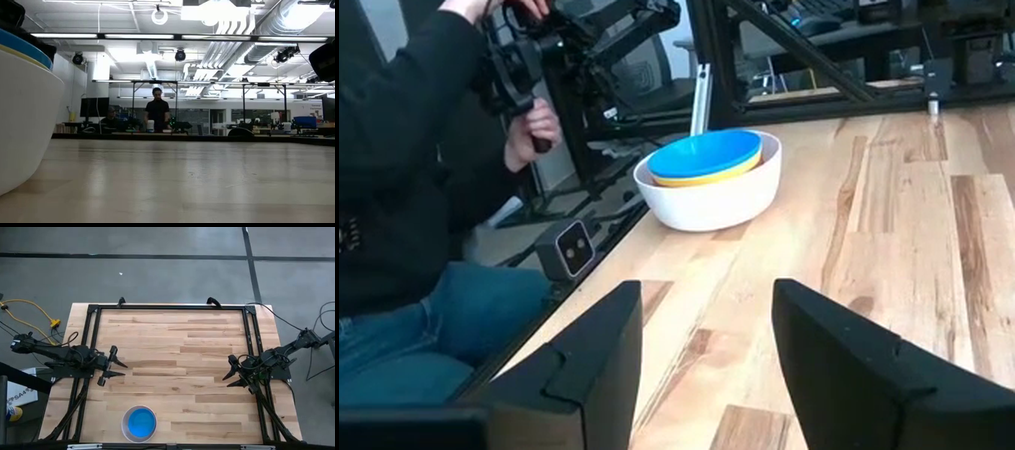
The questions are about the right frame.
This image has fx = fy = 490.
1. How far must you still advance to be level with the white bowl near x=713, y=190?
35.2 cm
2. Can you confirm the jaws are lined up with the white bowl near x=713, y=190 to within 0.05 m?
no
